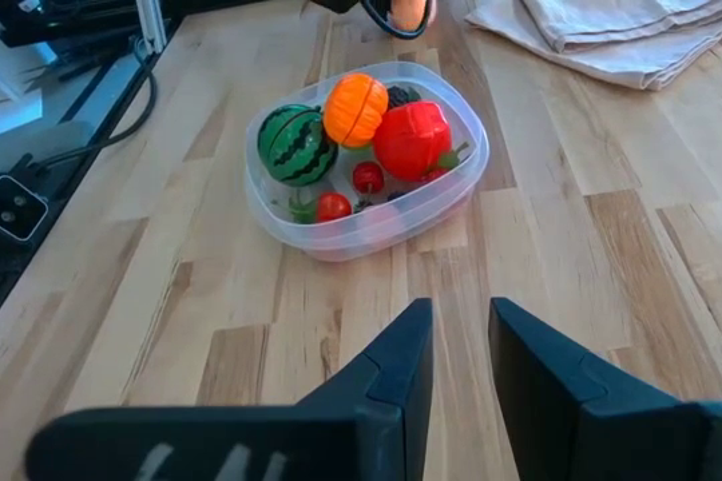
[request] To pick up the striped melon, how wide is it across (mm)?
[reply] 48mm
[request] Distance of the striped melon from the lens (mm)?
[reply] 300mm
